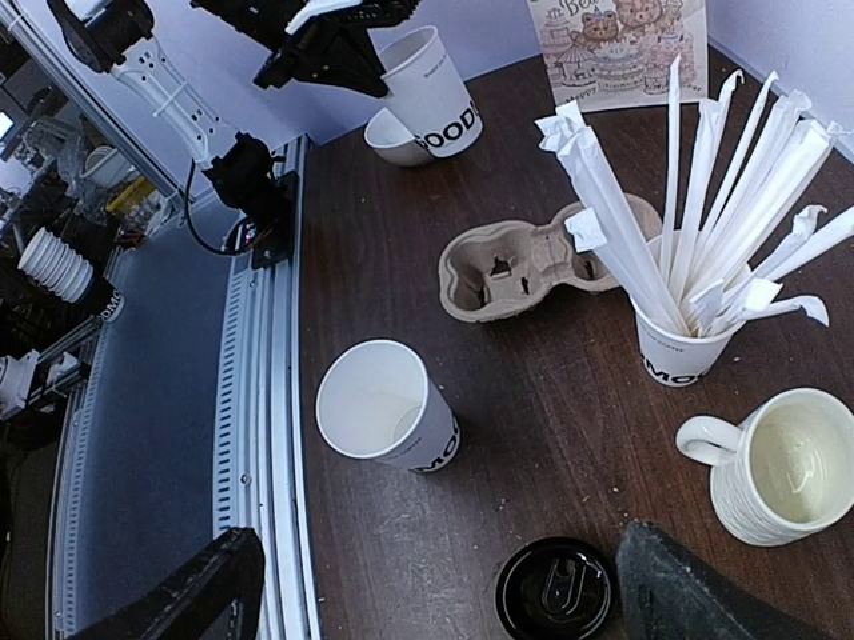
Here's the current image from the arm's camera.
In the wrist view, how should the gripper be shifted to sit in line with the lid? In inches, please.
right by 3.4, down by 8.4
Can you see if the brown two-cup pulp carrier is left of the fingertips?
Nope
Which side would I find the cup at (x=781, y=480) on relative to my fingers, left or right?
right
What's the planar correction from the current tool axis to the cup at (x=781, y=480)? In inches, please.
right by 10.3, down by 5.1
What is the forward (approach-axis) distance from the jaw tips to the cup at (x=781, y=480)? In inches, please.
4.9
